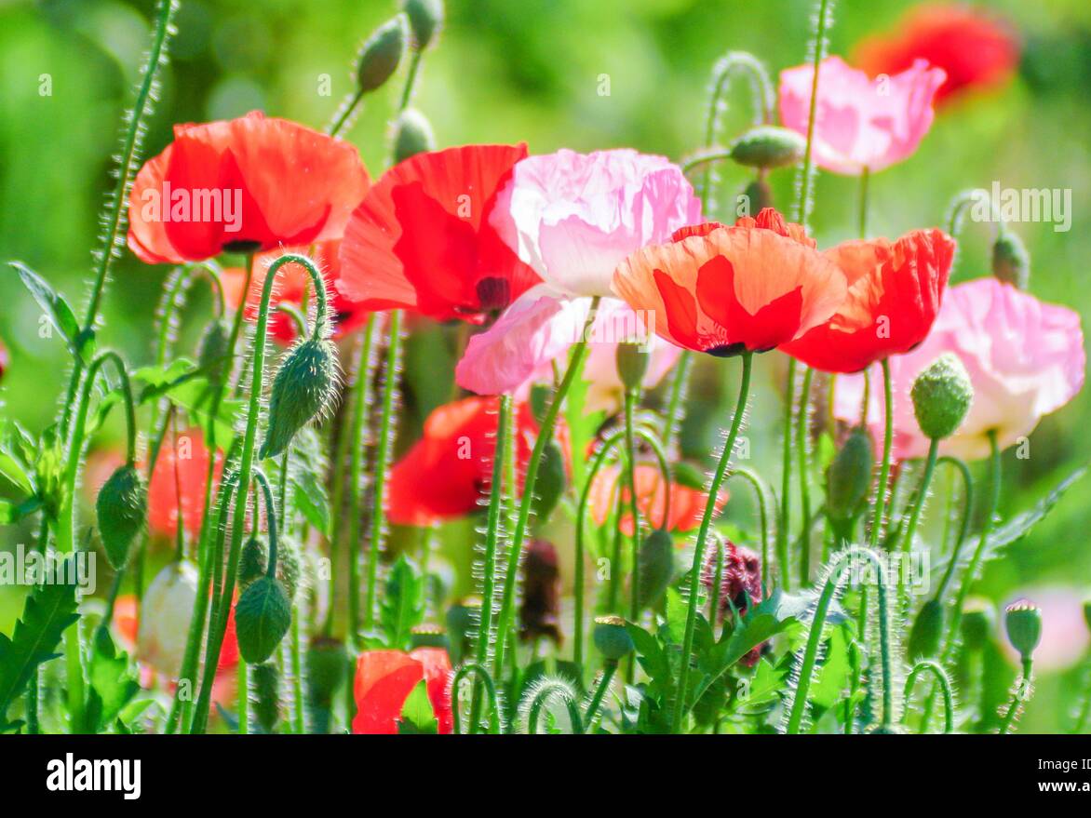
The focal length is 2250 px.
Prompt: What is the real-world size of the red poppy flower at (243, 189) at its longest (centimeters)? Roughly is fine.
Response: 6 cm

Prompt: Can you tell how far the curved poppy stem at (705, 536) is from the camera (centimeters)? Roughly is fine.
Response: 50 cm

